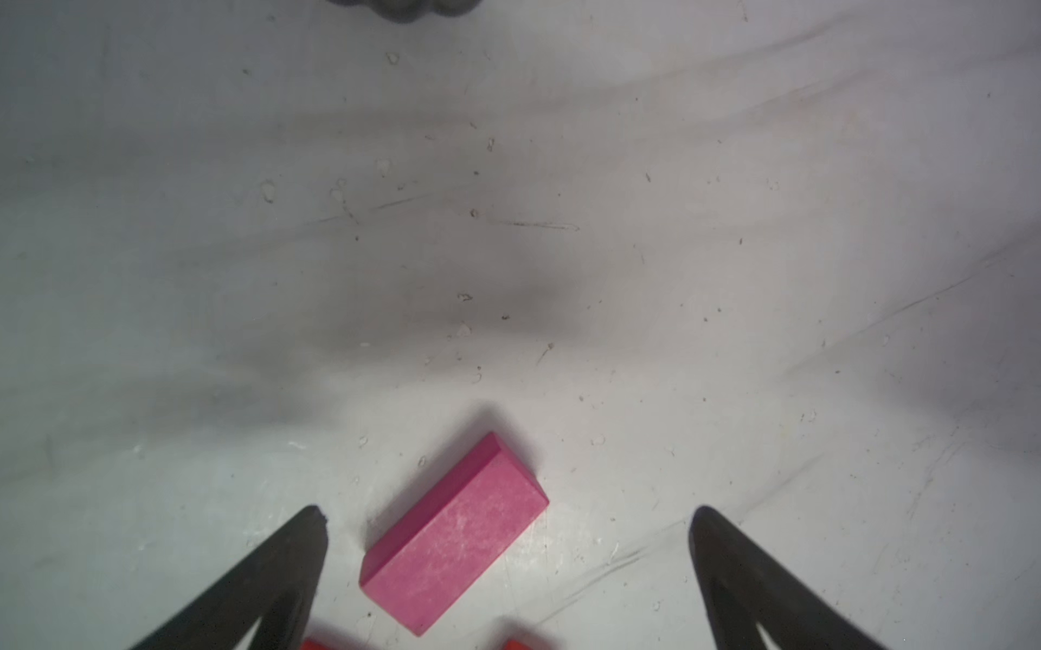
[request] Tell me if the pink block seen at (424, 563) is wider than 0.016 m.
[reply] Yes.
